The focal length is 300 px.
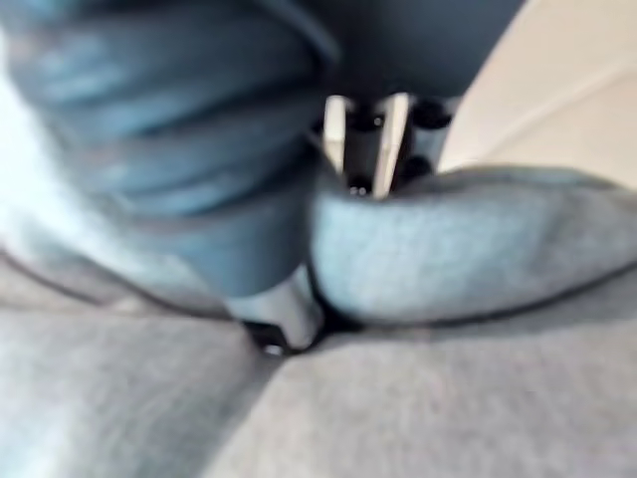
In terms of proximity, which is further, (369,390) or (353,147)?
(353,147)

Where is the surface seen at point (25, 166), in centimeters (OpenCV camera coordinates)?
(-6.4, -1.9, 6.7)

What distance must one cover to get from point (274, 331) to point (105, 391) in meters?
0.040

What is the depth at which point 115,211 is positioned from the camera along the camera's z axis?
69 millimetres

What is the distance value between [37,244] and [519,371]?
0.396ft

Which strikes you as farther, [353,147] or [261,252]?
[353,147]

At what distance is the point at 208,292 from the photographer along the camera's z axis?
78 millimetres

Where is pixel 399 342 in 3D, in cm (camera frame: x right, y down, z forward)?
(2.2, 2.2, 7.3)

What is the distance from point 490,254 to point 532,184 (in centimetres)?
1.8

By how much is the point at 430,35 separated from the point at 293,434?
0.086 m

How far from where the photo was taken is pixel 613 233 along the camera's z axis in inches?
2.67

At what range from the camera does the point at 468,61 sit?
6.6 centimetres

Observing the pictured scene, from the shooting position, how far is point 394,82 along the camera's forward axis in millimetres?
69

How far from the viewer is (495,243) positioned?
69 millimetres

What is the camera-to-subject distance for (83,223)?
0.235 feet

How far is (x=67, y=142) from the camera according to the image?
0.061 m

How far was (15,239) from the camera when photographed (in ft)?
0.256

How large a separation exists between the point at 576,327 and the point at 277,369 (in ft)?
0.236

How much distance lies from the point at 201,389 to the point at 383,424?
0.134ft

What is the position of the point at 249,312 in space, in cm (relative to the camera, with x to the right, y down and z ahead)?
(-1.4, 1.4, 7.0)
